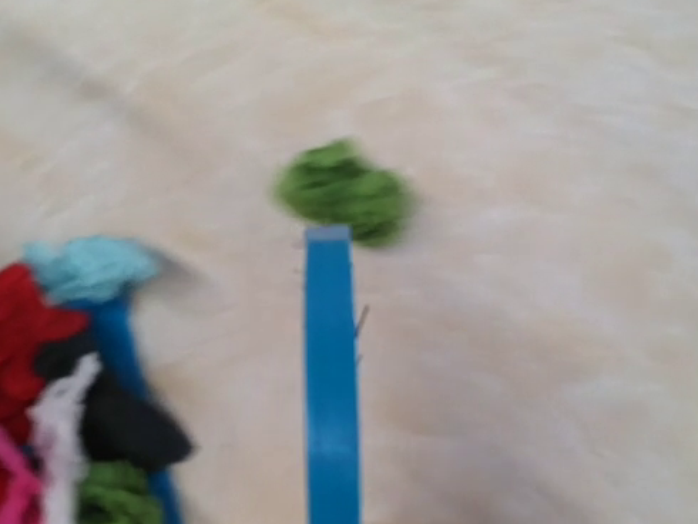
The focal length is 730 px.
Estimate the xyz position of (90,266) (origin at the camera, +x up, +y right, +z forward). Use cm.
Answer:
(-0.1, -9.2, 24.9)

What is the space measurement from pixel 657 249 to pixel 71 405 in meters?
0.244

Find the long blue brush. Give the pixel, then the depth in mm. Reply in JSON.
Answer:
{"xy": [331, 429], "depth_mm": 105}

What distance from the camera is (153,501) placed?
0.212 m

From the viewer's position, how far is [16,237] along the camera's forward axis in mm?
269

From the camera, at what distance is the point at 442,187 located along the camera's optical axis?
305mm

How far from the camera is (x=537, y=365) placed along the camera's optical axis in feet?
0.891

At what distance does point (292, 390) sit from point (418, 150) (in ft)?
0.399

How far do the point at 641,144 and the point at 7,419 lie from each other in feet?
0.970

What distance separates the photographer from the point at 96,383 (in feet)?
0.731

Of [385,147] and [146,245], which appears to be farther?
[385,147]

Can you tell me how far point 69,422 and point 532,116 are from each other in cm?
24.1

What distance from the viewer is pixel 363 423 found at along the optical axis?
0.827ft

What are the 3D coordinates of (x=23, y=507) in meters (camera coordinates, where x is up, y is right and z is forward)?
(-0.070, -0.093, 0.189)

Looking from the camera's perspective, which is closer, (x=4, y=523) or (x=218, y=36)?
(x=4, y=523)

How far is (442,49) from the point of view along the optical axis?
0.344 metres

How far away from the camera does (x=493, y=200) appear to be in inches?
12.03

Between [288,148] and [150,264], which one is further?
[288,148]
